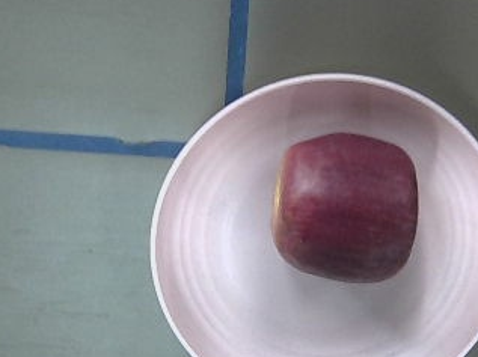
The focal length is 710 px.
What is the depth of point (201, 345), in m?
0.41
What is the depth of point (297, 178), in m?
0.33
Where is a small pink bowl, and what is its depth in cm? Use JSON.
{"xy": [303, 344], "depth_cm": 42.4}
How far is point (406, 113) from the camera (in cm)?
37.3
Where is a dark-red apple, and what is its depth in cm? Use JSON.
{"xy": [344, 204], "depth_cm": 32.2}
